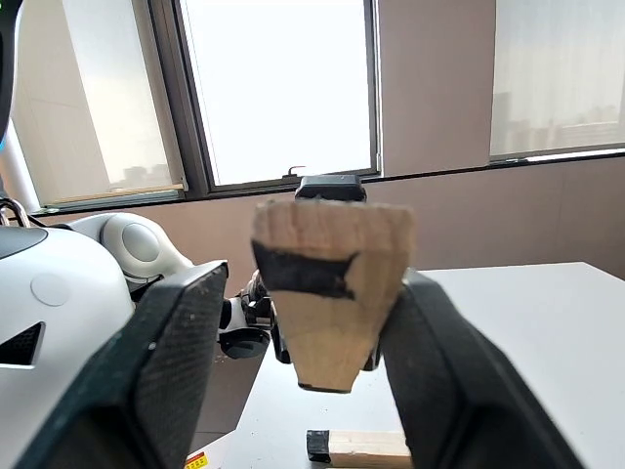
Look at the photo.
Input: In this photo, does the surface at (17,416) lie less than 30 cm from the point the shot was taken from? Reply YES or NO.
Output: YES
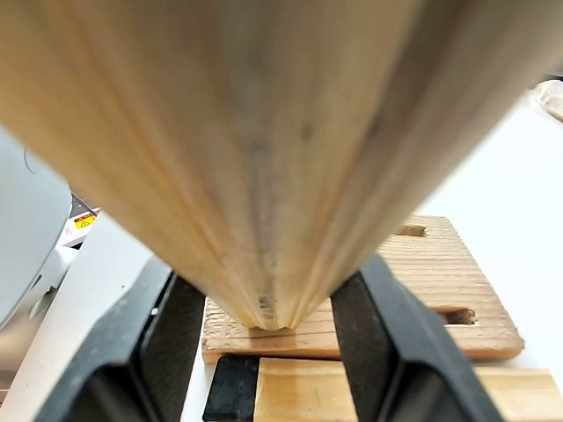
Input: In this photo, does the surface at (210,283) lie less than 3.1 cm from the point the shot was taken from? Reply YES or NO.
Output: NO
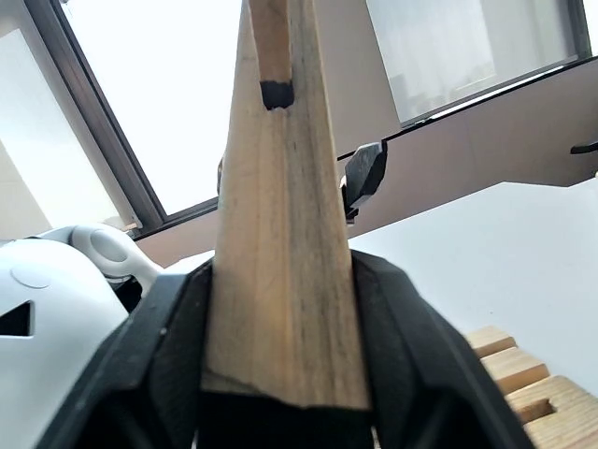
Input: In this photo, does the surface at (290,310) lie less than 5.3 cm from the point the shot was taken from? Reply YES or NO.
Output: NO
